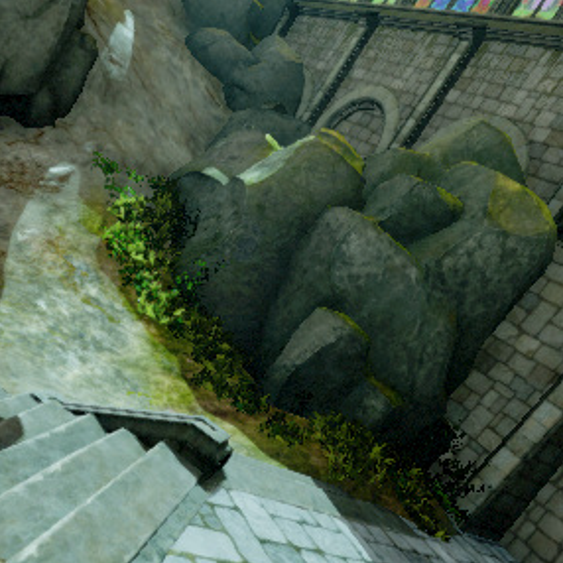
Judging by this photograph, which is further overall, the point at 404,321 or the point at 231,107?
the point at 231,107

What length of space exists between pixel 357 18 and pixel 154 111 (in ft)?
31.5

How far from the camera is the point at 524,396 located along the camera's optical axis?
12906mm

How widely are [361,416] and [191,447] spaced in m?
4.89

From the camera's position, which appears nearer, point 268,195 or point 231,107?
point 268,195

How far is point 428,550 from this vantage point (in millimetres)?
9488

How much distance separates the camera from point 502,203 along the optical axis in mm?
12968

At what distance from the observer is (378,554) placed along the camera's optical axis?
8.05 meters

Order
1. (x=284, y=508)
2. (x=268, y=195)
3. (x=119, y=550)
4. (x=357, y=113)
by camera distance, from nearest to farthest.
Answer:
(x=119, y=550)
(x=284, y=508)
(x=268, y=195)
(x=357, y=113)

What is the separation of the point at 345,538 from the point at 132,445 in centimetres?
306

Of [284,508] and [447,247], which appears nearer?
[284,508]

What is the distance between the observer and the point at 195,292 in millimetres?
13845

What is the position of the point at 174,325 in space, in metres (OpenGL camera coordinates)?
(-2.18, -0.93, -12.47)

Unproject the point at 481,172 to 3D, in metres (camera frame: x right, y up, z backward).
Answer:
(4.14, 2.20, -13.79)

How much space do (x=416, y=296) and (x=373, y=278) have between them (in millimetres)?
900

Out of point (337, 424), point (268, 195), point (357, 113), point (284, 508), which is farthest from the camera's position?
point (357, 113)

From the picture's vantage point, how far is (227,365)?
12825mm

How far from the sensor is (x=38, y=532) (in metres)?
4.51

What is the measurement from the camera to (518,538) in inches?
490

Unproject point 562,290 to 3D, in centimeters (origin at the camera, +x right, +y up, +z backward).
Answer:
(584, -27, -1362)

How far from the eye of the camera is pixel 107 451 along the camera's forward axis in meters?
6.32

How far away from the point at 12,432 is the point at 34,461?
2.15 feet

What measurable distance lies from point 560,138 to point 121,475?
13845mm
